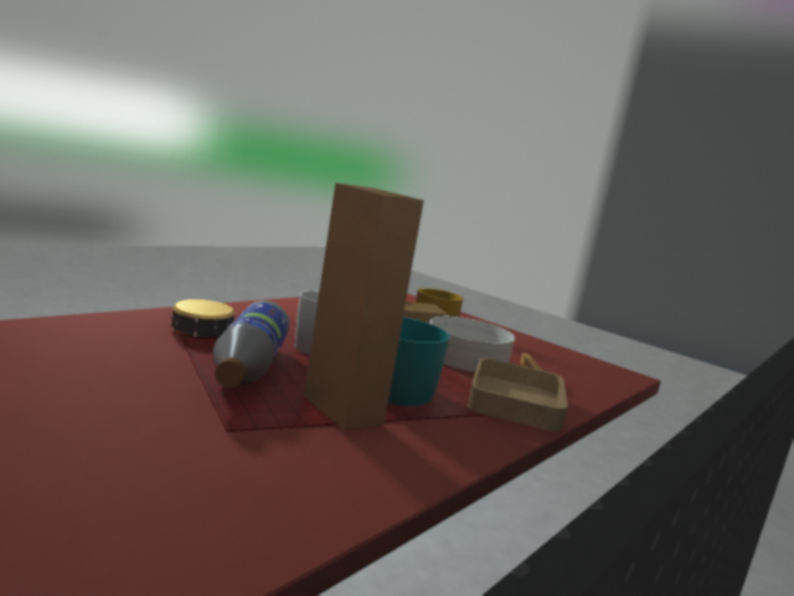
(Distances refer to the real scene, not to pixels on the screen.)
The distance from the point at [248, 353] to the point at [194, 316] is 193mm.
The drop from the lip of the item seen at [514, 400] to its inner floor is 26mm.
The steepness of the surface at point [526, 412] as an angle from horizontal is 90°.
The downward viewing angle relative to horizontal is 12°.
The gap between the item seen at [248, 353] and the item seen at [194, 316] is 25mm.
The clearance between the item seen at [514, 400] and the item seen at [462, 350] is 19mm.
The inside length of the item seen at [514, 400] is 136mm.
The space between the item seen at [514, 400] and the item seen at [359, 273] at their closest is 138mm.
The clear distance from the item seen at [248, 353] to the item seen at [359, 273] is 45mm.
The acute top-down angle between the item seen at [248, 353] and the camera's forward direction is 3°.
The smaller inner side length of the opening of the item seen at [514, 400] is 112mm.
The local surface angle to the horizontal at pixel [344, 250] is 90°.
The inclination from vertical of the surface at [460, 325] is 1°.
